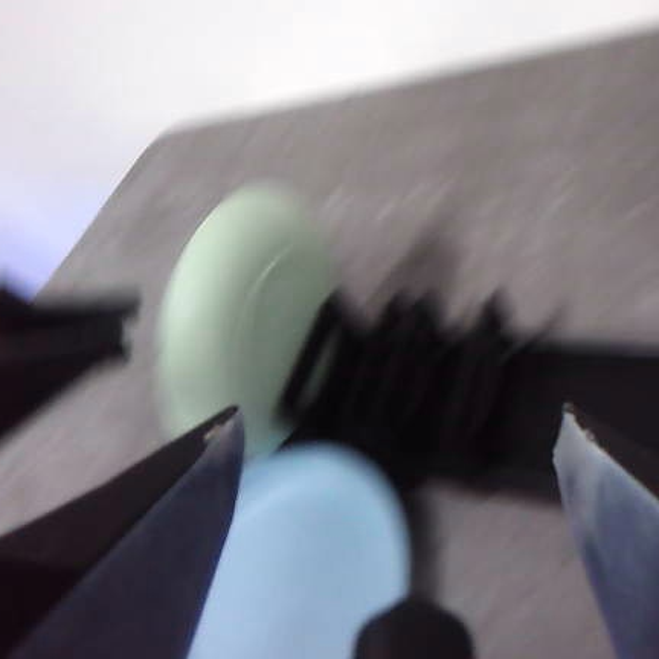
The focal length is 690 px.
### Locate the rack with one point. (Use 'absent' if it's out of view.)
(513, 383)

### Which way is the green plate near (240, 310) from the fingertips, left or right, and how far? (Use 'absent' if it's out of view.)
Left 9.8 centimeters.

